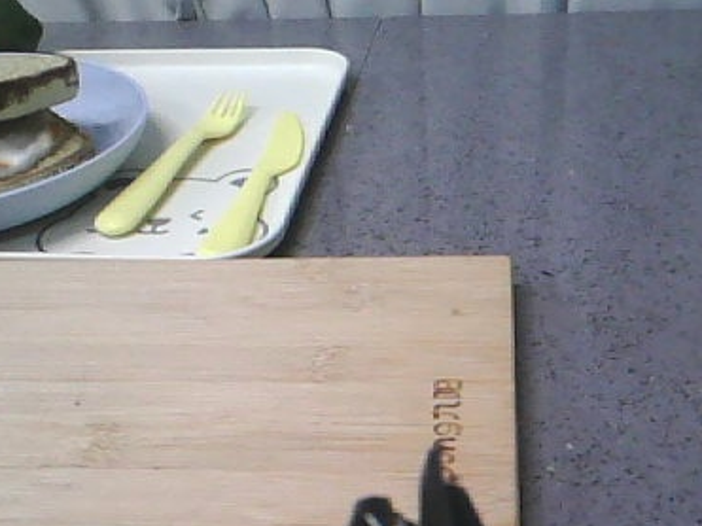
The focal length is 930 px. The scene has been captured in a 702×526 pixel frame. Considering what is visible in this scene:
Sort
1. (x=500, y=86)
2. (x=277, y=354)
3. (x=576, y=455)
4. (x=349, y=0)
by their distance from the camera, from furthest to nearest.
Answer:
1. (x=349, y=0)
2. (x=500, y=86)
3. (x=277, y=354)
4. (x=576, y=455)

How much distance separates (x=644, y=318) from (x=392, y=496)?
0.498 feet

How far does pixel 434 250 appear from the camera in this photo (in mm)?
443

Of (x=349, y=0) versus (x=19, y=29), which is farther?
(x=349, y=0)

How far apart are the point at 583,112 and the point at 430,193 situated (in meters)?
0.131

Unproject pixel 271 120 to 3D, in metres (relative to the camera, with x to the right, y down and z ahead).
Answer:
(-0.048, -0.087, 0.577)

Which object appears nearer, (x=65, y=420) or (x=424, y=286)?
(x=65, y=420)

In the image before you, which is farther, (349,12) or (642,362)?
(349,12)

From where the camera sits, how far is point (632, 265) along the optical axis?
418mm

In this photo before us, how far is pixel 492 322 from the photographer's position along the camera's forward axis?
0.362 meters

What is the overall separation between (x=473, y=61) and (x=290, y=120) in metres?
0.153

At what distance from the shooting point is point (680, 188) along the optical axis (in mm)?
472

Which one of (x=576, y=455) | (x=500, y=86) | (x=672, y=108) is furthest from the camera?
(x=500, y=86)

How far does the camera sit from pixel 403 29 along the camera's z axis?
0.711m

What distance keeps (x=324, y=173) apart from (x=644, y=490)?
10.84 inches

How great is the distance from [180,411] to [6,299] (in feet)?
0.389

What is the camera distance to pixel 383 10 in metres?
0.741

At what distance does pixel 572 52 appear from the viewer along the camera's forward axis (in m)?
0.643

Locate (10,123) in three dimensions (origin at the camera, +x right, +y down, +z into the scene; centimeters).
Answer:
(-17.4, -7.1, 49.3)

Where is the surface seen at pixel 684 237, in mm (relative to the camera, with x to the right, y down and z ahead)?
(157, -12, 434)

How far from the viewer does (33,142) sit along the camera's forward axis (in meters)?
0.488

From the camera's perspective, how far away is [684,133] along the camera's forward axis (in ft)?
1.725

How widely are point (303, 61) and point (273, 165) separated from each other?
0.484ft
